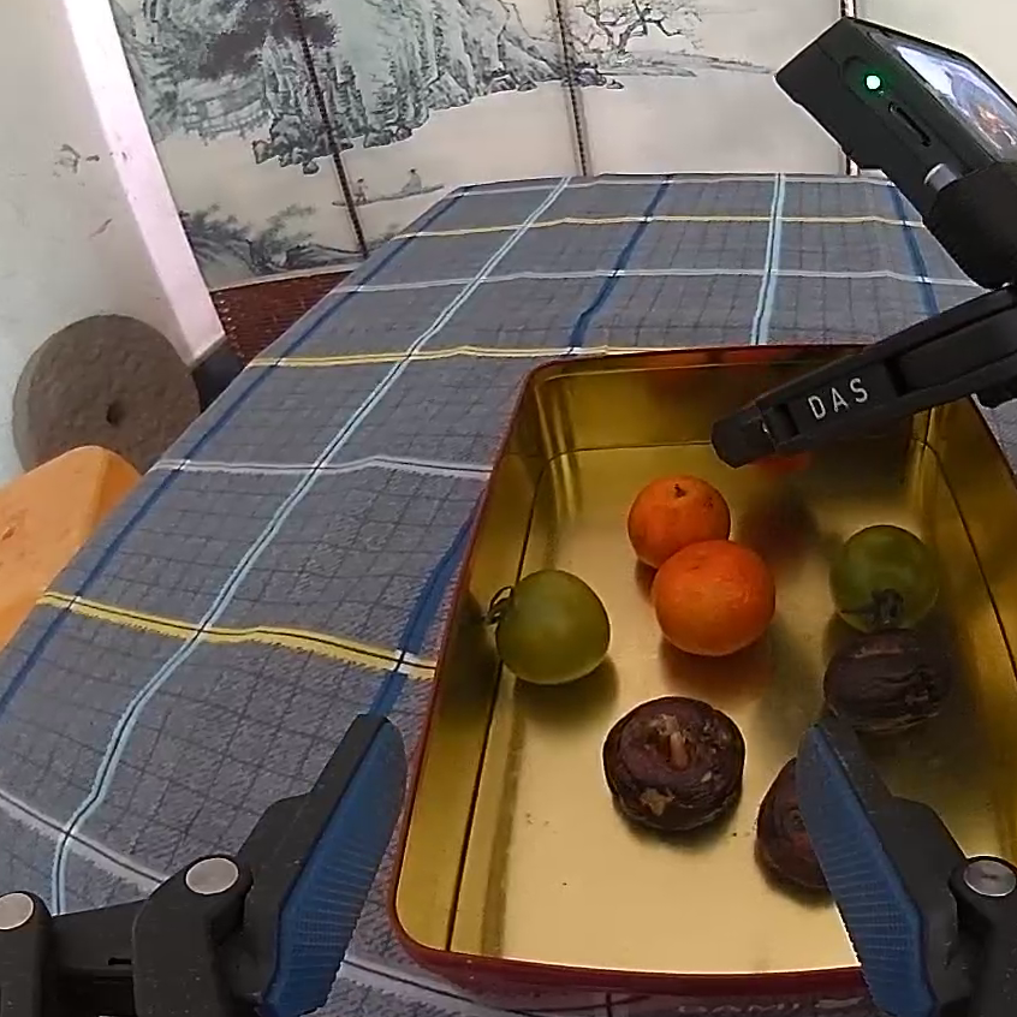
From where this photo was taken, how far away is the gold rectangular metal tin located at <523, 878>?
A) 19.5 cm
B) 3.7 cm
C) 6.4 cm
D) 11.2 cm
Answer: A) 19.5 cm
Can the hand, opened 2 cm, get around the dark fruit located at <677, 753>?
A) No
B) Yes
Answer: A) No
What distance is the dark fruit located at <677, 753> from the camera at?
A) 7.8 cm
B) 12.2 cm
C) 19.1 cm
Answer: C) 19.1 cm
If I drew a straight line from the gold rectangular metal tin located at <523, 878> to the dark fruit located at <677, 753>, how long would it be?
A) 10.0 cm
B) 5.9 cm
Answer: B) 5.9 cm
